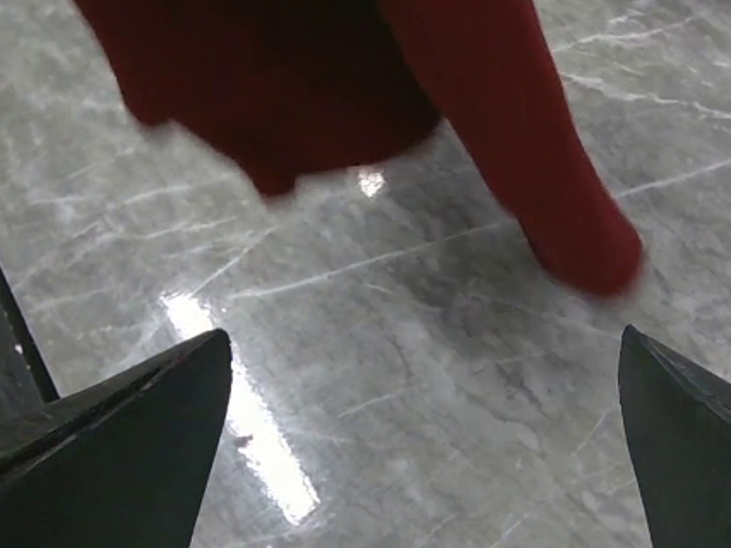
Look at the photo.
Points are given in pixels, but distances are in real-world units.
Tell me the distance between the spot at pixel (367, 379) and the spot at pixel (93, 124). Approximately 10.0 inches.
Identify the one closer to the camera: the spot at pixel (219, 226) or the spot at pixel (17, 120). The spot at pixel (219, 226).
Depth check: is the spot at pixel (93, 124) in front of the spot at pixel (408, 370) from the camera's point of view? No.
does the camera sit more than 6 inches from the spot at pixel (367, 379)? Yes.
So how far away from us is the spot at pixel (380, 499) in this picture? Approximately 12.8 inches.
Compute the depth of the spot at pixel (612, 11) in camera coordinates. Approximately 15.7 inches.
